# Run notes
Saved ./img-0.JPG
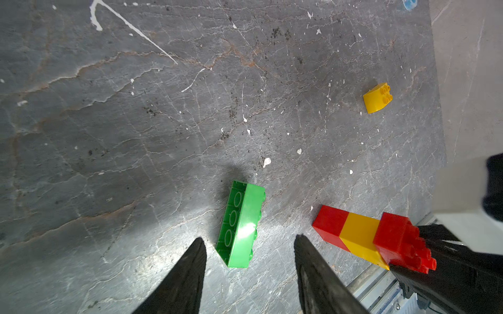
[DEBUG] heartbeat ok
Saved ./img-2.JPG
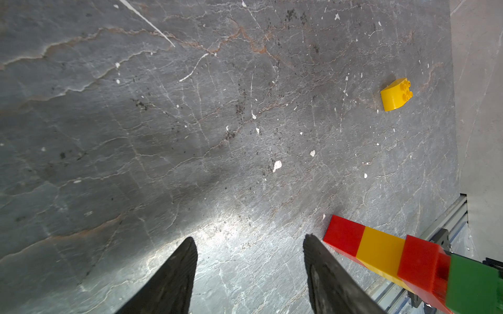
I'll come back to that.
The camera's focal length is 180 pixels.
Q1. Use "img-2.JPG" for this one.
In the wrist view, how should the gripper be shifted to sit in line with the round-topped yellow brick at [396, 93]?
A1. Right: 8.6 inches, up: 1.6 inches

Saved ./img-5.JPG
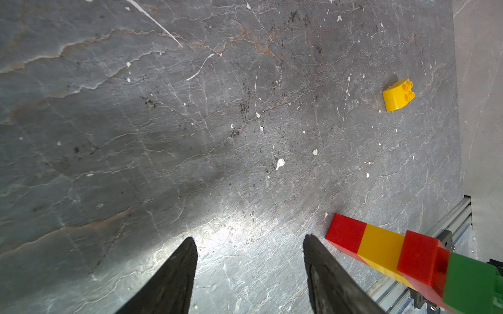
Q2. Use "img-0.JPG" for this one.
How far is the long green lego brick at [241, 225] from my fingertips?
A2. Roughly 2.0 inches

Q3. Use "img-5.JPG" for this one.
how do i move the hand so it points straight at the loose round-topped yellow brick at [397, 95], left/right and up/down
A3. Right: 8.8 inches, up: 1.5 inches

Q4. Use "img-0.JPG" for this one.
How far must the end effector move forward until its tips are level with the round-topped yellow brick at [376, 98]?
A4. Roughly 9.2 inches

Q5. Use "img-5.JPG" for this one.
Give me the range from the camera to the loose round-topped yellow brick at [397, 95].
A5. Roughly 10.5 inches

